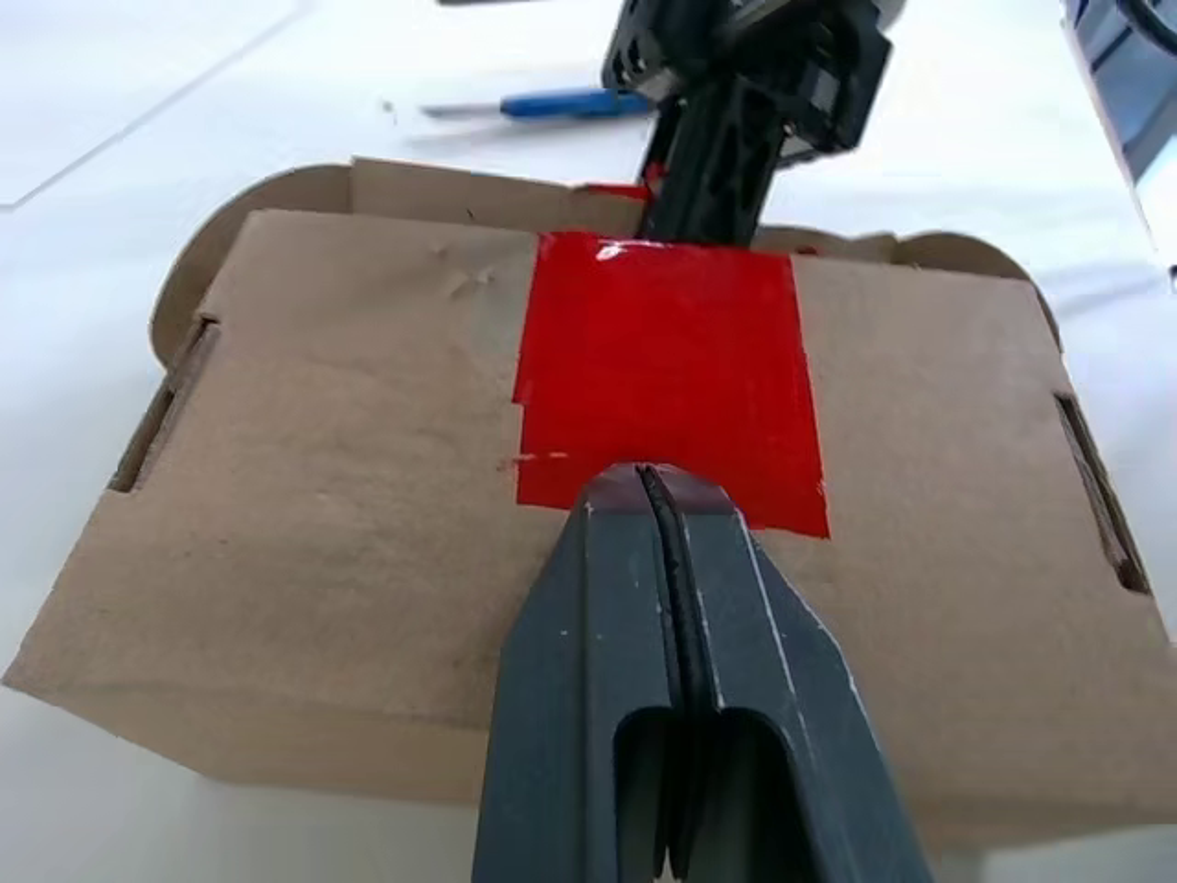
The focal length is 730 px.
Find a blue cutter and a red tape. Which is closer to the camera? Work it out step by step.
Blue cutter: pixel (552, 105), depth ≈ 31.8 cm
Red tape: pixel (666, 379), depth ≈ 12.0 cm
Compare the depths: 12.0 < 31.8
Answer: red tape
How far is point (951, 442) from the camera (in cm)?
11.7
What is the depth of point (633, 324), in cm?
12.7
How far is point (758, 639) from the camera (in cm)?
6.4
